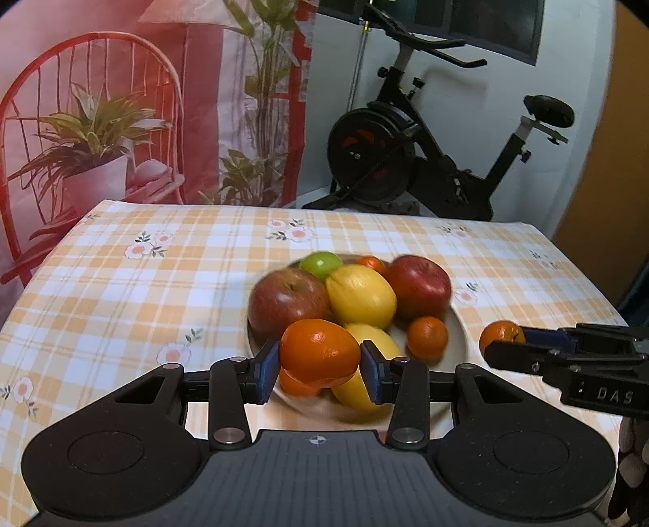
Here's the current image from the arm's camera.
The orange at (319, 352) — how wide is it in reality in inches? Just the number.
1.5
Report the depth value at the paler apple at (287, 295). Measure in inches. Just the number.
8.7
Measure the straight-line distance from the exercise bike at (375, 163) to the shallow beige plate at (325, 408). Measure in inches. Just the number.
49.7
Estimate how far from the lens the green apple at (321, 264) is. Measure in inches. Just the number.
10.8
